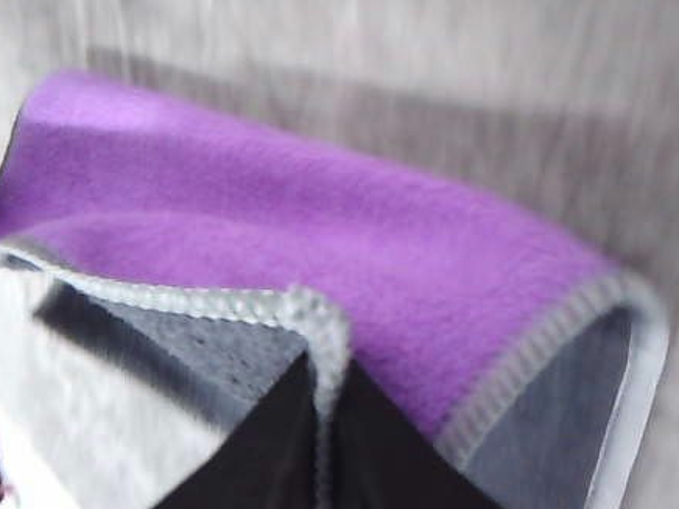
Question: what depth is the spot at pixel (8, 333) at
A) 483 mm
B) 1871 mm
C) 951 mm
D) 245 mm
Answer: A) 483 mm

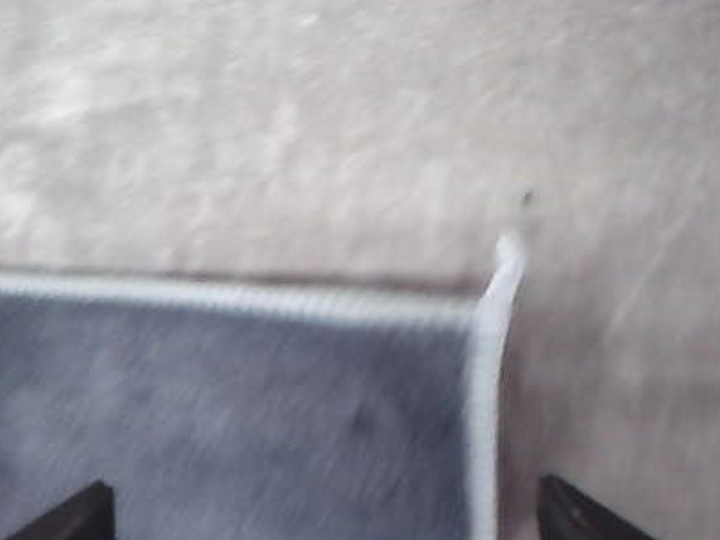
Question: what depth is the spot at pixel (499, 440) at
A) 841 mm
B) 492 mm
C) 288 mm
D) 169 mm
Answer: D) 169 mm

